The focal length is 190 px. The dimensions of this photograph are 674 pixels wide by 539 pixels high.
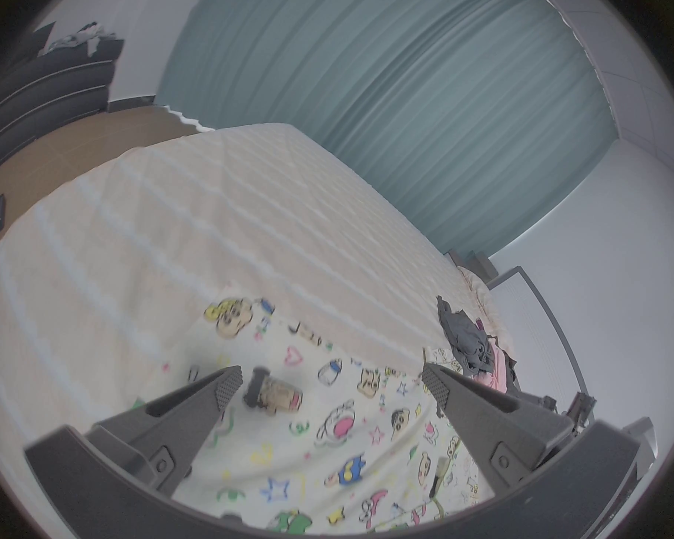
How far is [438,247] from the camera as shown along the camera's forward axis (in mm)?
1657

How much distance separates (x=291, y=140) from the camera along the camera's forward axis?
0.698 m

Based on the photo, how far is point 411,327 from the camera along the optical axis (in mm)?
407

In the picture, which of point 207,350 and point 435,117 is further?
point 435,117

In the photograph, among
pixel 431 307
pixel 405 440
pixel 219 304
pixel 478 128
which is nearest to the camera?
pixel 219 304

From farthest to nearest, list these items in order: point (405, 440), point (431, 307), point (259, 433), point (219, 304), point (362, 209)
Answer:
point (362, 209)
point (431, 307)
point (405, 440)
point (219, 304)
point (259, 433)

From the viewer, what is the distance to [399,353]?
1.066 ft

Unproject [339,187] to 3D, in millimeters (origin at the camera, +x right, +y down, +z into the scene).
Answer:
(10, -295, 663)

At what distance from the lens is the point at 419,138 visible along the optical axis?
1.077 metres

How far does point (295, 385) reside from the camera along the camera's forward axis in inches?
7.19

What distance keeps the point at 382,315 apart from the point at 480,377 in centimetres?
44.2

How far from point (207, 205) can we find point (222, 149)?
0.222m

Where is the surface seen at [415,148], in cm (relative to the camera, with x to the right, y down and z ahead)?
(53.7, -82.3, 112.2)

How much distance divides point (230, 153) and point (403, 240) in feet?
2.245

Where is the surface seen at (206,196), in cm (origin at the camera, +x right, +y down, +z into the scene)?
(-20.5, -11.8, 25.6)

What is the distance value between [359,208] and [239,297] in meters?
0.562

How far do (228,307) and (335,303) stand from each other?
163mm

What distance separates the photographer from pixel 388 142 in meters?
1.126

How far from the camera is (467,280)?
1.277 metres

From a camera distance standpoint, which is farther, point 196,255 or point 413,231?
point 413,231

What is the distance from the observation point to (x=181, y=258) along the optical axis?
0.598ft

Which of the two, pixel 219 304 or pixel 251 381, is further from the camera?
pixel 219 304

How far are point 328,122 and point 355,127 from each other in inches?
6.91
